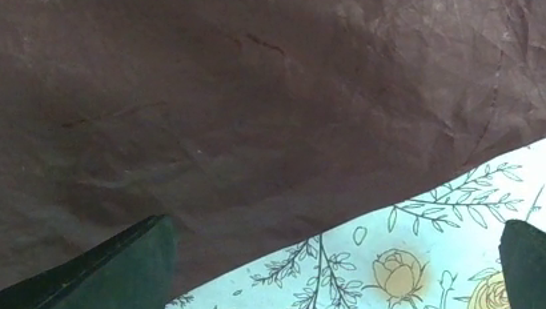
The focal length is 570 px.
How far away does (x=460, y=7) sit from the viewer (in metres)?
0.153

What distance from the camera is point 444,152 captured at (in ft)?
0.559

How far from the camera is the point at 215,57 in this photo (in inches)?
6.68

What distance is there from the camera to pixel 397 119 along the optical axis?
0.553ft

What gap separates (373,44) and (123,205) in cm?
9.6

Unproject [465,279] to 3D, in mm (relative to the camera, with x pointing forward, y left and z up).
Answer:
(187, -65, -42)

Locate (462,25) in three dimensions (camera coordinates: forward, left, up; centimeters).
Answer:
(15.5, -5.3, 3.6)

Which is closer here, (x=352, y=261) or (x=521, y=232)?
(x=521, y=232)

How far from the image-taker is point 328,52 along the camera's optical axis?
0.539ft

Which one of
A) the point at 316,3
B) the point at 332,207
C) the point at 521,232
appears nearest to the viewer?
the point at 521,232

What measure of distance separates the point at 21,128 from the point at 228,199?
2.61 inches

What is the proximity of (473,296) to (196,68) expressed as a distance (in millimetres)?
118

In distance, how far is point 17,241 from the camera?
204 mm

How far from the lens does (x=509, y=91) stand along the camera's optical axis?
160mm

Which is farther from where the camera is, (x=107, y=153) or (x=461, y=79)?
(x=107, y=153)

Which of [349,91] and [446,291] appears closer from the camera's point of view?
[349,91]

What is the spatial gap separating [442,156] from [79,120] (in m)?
0.112

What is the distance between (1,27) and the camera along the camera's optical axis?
0.174m

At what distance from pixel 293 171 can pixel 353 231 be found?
0.028 m

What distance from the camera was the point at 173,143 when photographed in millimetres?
182

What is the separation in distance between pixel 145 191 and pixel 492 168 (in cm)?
11.0

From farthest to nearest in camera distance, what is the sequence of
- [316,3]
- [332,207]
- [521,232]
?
[332,207] > [316,3] > [521,232]

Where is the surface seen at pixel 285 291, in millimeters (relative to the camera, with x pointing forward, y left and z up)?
(199, -5, -47)
